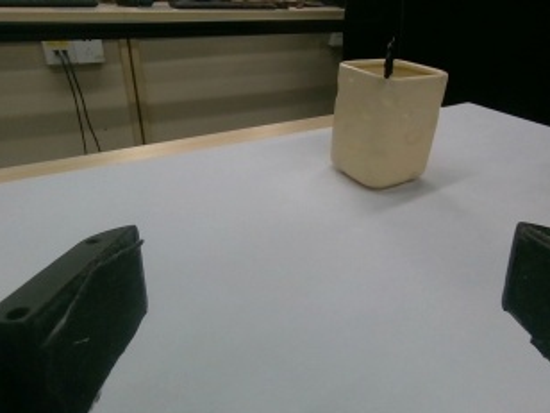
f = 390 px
Q1. More than 20 cm wide: is that true of the cream square cup @ <386, 108>?
A1. no

Q2. What's the depth to the cream square cup @ <386, 108>? I need it in centimetres. Leave out the unit.
A2. 33.6

